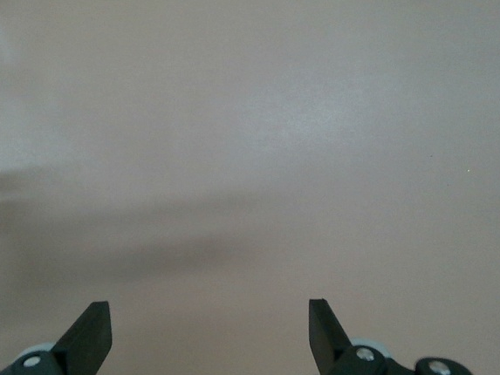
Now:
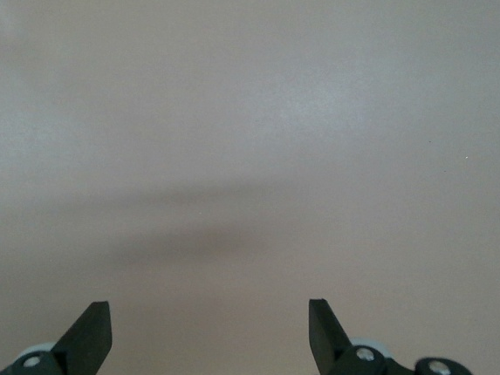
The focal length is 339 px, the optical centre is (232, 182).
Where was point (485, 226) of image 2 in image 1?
[491, 238]
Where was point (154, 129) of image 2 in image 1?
[155, 151]
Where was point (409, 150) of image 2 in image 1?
[411, 165]
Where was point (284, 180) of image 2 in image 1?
[288, 199]
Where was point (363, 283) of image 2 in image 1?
[371, 300]
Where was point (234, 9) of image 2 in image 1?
[232, 31]
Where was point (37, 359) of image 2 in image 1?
on the gripper
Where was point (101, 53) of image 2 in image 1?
[101, 78]
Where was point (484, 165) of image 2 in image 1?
[486, 177]
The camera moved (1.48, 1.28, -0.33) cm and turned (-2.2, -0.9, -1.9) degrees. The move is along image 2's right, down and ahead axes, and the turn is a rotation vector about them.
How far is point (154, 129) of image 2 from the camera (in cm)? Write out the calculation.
Match in image 1: (155, 151)
Lens distortion: small
Without the rotation = (155, 151) rotated by (2.2, 0.9, 1.9) degrees = (162, 135)
Shift in x = 162 - 154 = 8 px, too small to triangulate
Estimated depth: about 60.4 cm
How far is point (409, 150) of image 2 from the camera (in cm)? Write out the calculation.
Match in image 1: (411, 165)
Lens distortion: small
Without the rotation = (411, 165) rotated by (2.2, 0.9, 1.9) degrees = (419, 158)
Shift in x = 419 - 409 = 10 px
Pixels from centre = 419 - 232 = 187 px
Depth = (focal length * move right - pixels from centre * move ahead) / shift = (339 * 1.48 - 187 * (-0.33)) / 10 = (501.72 - (-61.71)) / 10 = 563.43 / 10 = 56.3 cm
